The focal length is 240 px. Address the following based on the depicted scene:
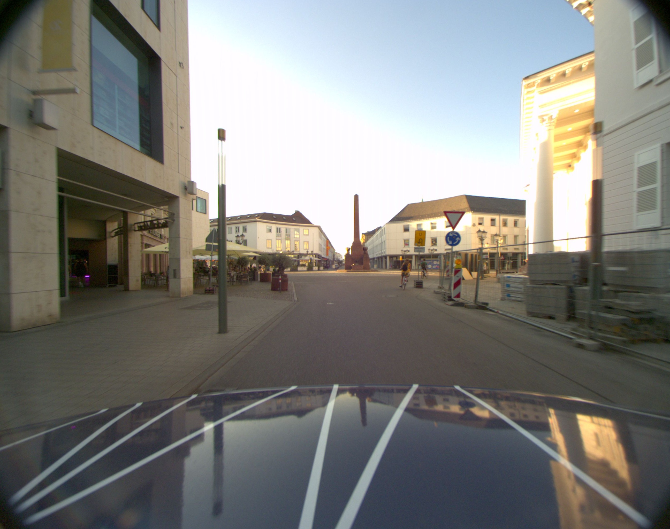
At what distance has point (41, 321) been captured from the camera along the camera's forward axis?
538 centimetres

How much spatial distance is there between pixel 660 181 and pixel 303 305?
12.8 meters

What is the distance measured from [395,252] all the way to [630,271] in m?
54.5

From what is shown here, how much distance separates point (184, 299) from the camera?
33.3ft

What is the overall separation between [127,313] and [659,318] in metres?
12.8

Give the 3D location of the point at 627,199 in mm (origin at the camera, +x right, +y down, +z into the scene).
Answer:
(10707, -2477, 8650)

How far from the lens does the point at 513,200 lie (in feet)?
188

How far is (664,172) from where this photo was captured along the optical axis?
764 cm

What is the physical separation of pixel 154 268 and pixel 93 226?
1152 centimetres

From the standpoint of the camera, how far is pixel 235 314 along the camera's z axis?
760 cm

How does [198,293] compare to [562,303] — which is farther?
[198,293]

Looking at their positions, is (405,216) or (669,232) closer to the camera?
(669,232)

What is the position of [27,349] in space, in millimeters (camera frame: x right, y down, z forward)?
(-5779, 1541, 4403)

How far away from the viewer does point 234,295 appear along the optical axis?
11933 millimetres

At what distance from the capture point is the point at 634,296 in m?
4.66

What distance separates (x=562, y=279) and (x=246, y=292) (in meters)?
13.0

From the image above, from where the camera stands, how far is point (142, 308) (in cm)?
812

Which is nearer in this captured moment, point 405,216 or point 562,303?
point 562,303

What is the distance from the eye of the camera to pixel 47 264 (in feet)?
18.0

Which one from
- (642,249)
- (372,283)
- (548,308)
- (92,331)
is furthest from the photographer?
(372,283)

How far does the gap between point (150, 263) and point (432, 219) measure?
51.6 metres

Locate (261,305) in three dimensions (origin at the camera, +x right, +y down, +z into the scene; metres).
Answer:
(-2.90, 1.48, 9.14)

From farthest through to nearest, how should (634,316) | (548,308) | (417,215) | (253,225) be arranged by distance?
1. (417,215)
2. (253,225)
3. (548,308)
4. (634,316)
